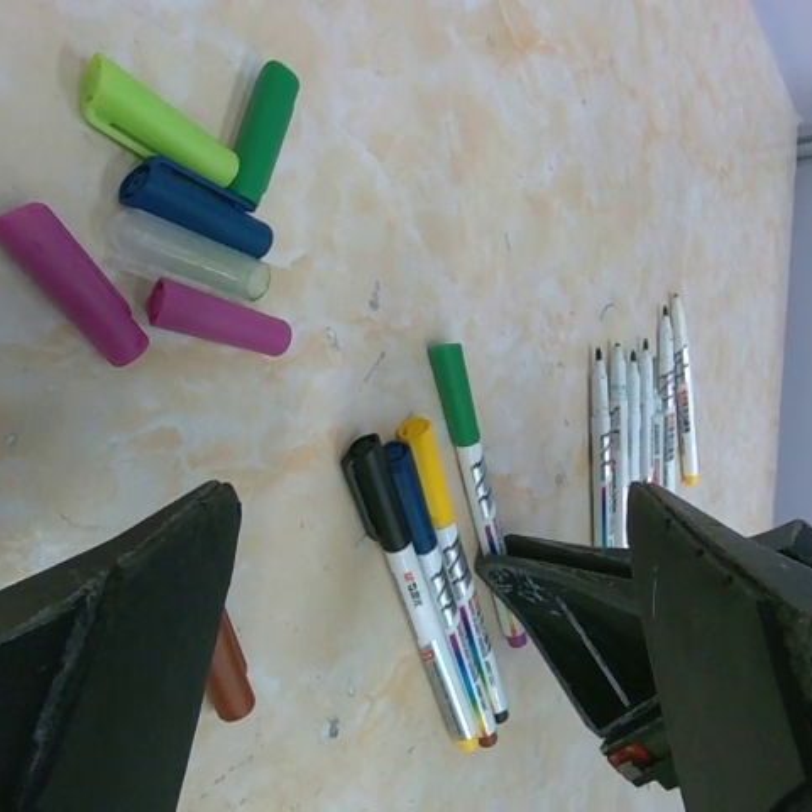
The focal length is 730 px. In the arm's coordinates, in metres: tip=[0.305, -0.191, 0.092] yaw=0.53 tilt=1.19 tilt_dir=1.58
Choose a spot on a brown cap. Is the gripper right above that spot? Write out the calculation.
Brown cap: pixel (229, 679)
Where the gripper would land: (199, 488)
Error right in the picture ≈ 0.006 m
Error up in the picture ≈ -0.052 m
Picture right, in the arm's axes = (cos(yaw), sin(yaw)) = (cos(0.53), sin(0.53)) = (0.863, 0.506)
Picture up, in the arm's axes = (-sin(yaw), cos(yaw)) = (-0.506, 0.863)
Move = error right · picture right + error up · picture up = 0.006 · (0.863, 0.506) + (-0.052) · (-0.506, 0.863) = (0.031, -0.042) m
New position = tip + move = (0.305, -0.191) + (0.031, -0.042) = (0.336, -0.233) m
Length of the move = √(0.031² + (-0.042)²) = 0.052 m
Lined up (within 0.02 m)? 0.052 ≥ 0.02, so no
